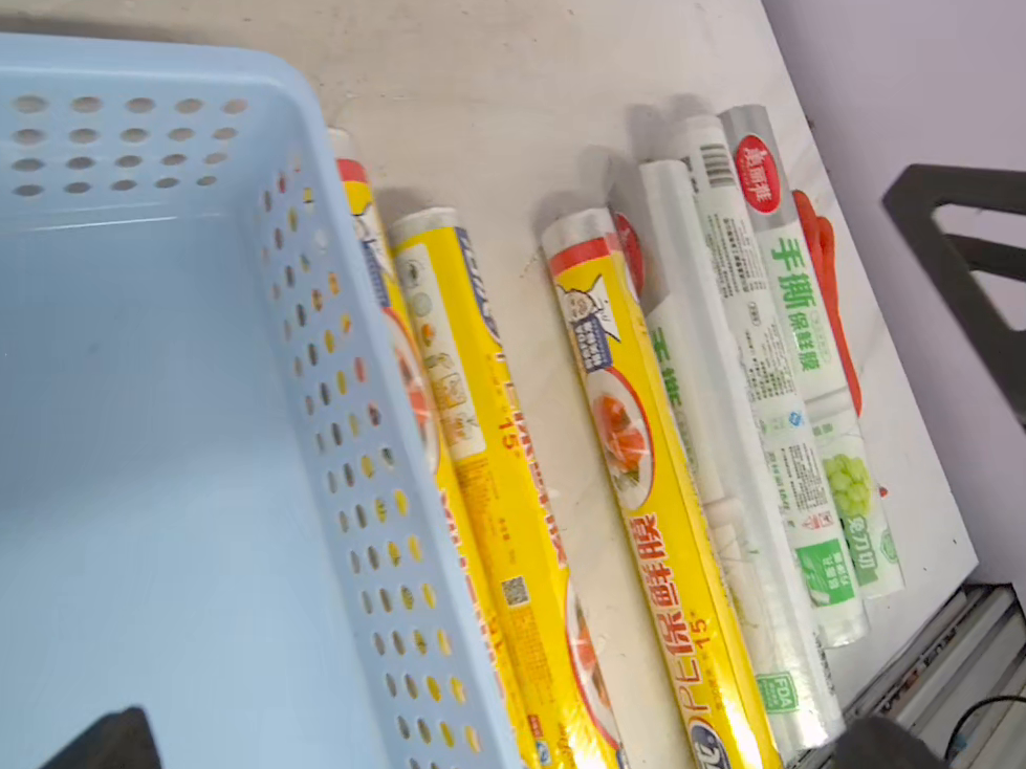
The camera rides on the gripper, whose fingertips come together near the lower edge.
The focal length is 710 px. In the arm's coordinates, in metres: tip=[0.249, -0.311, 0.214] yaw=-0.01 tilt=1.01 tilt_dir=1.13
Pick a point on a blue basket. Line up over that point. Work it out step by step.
Blue basket: pixel (112, 493)
Spot straight below the gripper: (195, 714)
Offset right in the picture ~ -0.039 m
Offset up in the picture ~ 0.067 m
Picture right, in the arm's axes = (cos(yaw), sin(yaw)) = (cos(-0.01), sin(-0.01)) = (1.000, -0.010)
Picture up, in the arm's axes = (-sin(yaw), cos(yaw)) = (0.010, 1.000)
Move = offset right * picture right + offset up * picture up = -0.039 * (1.000, -0.010) + 0.067 * (0.010, 1.000) = (-0.038, 0.067) m
Goal = tip + move = (0.249, -0.311) + (-0.038, 0.067) = (0.211, -0.244) m
Length of the move = sqrt((-0.038)**2 + 0.067**2) = 0.077 m
Lined up before the move (within 0.02 m)? 0.077 >= 0.02, so no
